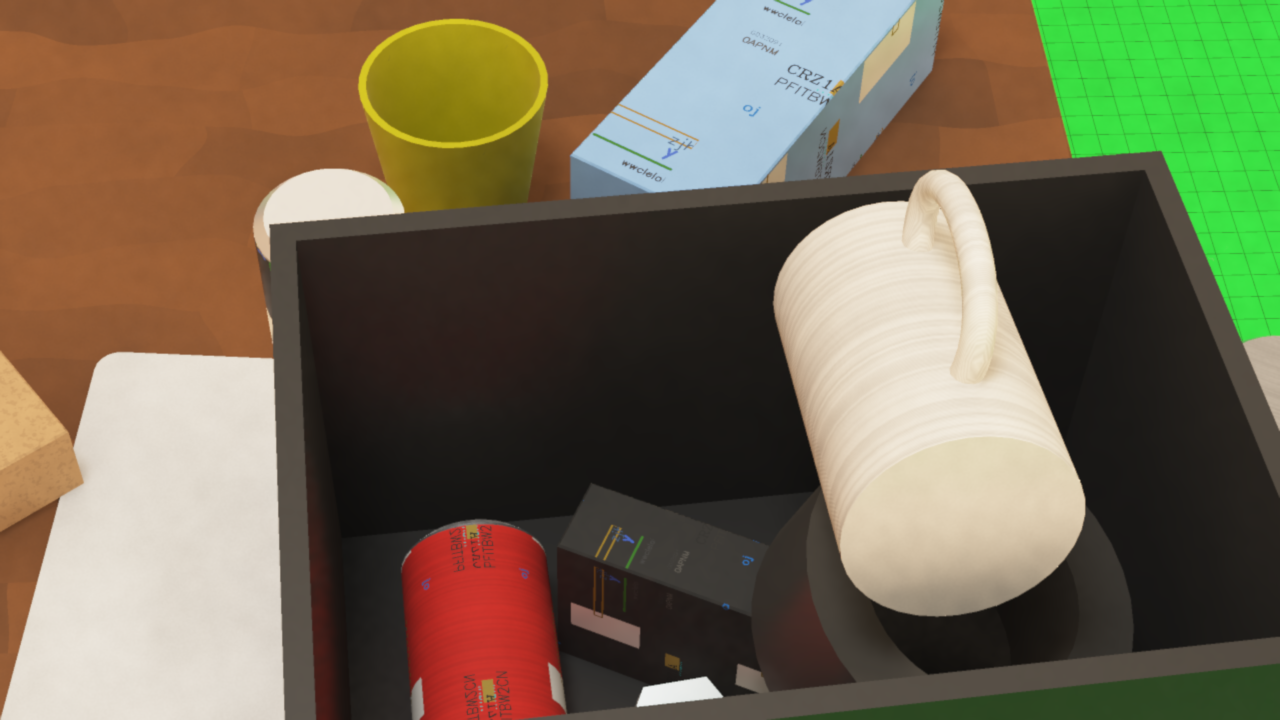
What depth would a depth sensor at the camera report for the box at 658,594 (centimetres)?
Around 70.9 centimetres
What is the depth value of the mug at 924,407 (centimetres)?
Around 58.7 centimetres
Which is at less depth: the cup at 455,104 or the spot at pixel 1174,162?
The cup at 455,104
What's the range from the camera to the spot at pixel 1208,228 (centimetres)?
Around 198.3 centimetres
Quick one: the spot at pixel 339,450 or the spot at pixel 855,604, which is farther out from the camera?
The spot at pixel 339,450
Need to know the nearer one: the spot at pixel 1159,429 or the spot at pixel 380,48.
The spot at pixel 1159,429
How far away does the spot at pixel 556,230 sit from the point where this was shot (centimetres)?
Around 68.0 centimetres
